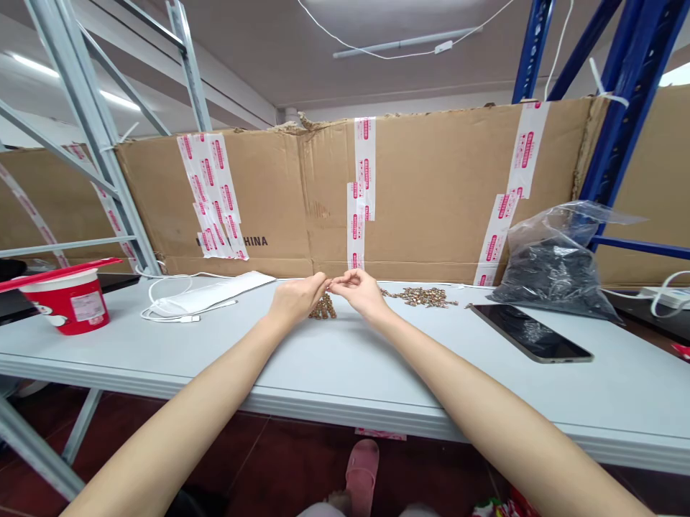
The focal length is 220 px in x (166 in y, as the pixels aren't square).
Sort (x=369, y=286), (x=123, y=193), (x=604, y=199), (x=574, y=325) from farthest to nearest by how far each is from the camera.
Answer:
1. (x=123, y=193)
2. (x=604, y=199)
3. (x=574, y=325)
4. (x=369, y=286)

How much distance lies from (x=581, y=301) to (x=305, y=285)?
480 millimetres

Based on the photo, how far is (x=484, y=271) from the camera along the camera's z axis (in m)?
0.553

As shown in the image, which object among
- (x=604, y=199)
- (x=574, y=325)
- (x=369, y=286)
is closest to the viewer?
(x=369, y=286)

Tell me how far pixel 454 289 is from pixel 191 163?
0.761 metres

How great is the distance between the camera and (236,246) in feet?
2.143

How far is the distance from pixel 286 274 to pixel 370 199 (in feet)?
1.181

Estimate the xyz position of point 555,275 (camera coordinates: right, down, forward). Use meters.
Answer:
(0.380, 0.042, 0.397)

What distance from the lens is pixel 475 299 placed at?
46.9cm

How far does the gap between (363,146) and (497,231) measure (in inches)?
15.37

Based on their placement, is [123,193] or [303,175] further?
[123,193]

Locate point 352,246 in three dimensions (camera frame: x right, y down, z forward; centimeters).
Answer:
(1.9, -4.2, 58.3)

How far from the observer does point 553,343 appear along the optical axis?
1.515 feet

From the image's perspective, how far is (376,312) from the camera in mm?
287

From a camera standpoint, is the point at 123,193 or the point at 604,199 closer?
the point at 604,199

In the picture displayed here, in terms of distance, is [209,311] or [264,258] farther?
[264,258]

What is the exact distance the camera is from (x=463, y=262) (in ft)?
1.811

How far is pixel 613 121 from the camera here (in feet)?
1.248

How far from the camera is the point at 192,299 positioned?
1.644 ft

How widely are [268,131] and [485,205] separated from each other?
0.538 metres

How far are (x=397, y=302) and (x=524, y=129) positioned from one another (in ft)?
1.679

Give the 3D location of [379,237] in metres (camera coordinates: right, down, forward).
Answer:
(0.088, -0.070, 0.564)

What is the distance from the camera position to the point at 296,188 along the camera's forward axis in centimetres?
55.9
